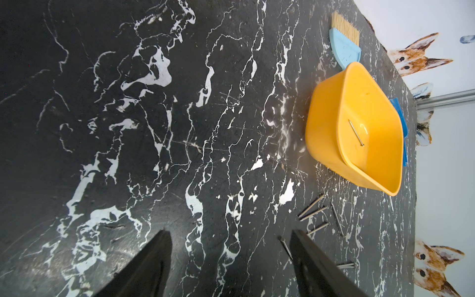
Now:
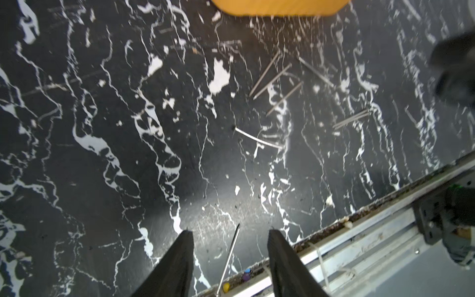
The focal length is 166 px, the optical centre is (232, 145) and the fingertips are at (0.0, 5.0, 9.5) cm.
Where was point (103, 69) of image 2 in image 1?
[229, 150]
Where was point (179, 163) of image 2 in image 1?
[238, 251]
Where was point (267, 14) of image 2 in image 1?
[326, 165]
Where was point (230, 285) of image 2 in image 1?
out of view
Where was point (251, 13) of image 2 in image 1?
[319, 160]
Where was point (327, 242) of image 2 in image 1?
out of view
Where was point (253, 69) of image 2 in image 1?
[307, 198]
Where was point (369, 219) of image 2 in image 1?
out of view
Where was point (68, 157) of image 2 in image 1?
[173, 208]
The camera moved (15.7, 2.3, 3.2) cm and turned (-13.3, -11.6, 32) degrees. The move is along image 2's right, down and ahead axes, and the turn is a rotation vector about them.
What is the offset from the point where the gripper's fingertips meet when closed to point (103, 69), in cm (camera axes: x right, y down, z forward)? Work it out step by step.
Same point in image 1: (229, 150)
Lens distortion: small
Corrected for the turn = (229, 150) rotated by (13.3, 11.6, -32) degrees = (254, 104)
Parallax in x = 254 - 103 = 151 px
Pixels from centre = 254 - 232 = 22 px
Depth = (focal length · move right - pixels from centre · move ahead) / parallax = (166 · 15.7 - 22 · 3.2) / 151 = (2606.2 - 70.4) / 151 = 2535.8 / 151 = 16.8 cm
Right of the camera ≈ -13.0 cm
Down from the camera ≈ -7.2 cm
From the fingertips = (right, down, depth) - fingertips = (-13.0, -7.2, 16.8) - (0.0, 5.0, 9.5) = (-13.0, -12.2, 7.3) cm
Between the fingers? no
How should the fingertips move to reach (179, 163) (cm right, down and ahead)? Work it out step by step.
Same point in image 1: (238, 251)
Lens distortion: small
Corrected for the turn = (238, 251) rotated by (13.3, 11.6, -32) degrees = (312, 182)
Parallax in x = 312 - 179 = 133 px
Pixels from centre = 312 - 232 = 80 px
Depth = (focal length · move right - pixels from centre · move ahead) / parallax = (166 · 15.7 - 80 · 3.2) / 133 = (2606.2 - 256) / 133 = 2350.2 / 133 = 17.7 cm
Right of the camera = (x - centre x) · depth / focal length = (179 - 232) · 17.7 / 166 = -5.7 cm
Down from the camera = (y - centre y) · depth / focal length = (163 - 145) · 17.7 / 166 = 1.9 cm
From the fingertips = (right, down, depth) - fingertips = (-5.7, 1.9, 17.7) - (0.0, 5.0, 9.5) = (-5.7, -3.1, 8.2) cm
Between the fingers? no
